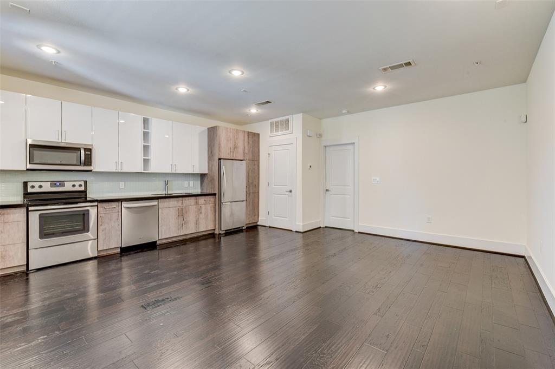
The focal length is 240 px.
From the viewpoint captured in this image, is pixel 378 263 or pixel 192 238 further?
pixel 192 238

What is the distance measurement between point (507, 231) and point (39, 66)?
7.45 m

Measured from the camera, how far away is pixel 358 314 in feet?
7.32

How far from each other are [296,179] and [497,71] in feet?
12.6

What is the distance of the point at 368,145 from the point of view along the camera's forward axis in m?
5.50

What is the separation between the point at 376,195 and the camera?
213 inches

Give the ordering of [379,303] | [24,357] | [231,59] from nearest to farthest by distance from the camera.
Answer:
[24,357], [379,303], [231,59]

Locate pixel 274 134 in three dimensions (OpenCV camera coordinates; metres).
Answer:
(-0.08, -1.28, 6.21)

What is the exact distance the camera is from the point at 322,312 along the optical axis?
226cm

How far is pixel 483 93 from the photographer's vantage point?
13.7 feet

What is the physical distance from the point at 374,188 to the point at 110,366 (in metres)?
5.16

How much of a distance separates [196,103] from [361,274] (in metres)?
4.31

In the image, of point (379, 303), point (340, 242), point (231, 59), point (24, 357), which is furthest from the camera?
point (340, 242)

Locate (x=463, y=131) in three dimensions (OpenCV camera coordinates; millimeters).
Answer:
(3326, -947, 4371)

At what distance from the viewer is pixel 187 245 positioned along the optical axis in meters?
4.59

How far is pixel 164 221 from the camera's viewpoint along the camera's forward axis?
4.68m

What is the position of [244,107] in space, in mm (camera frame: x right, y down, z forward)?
(-699, -1647, 5203)

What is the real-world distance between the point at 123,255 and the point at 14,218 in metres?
1.43

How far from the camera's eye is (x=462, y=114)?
4.38 m

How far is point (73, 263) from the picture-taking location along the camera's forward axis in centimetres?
357

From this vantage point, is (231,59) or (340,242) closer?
(231,59)

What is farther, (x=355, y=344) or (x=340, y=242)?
(x=340, y=242)

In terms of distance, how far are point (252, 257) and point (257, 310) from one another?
1.62 m
